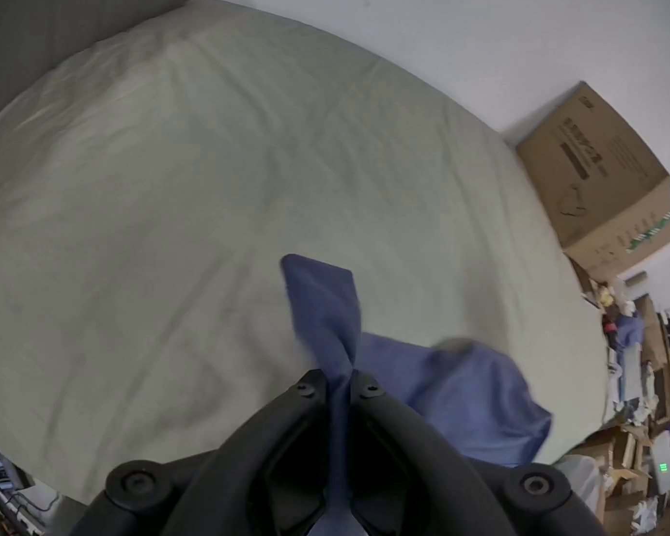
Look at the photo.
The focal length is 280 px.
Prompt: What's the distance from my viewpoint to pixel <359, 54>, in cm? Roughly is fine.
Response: 69 cm

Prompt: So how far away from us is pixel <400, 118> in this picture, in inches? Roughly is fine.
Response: 22 in

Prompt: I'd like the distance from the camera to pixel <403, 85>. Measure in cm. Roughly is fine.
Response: 70 cm

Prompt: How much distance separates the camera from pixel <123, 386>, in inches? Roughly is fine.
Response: 7 in

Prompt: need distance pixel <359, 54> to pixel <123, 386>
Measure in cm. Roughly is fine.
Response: 97 cm

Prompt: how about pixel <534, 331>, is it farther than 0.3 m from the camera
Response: yes

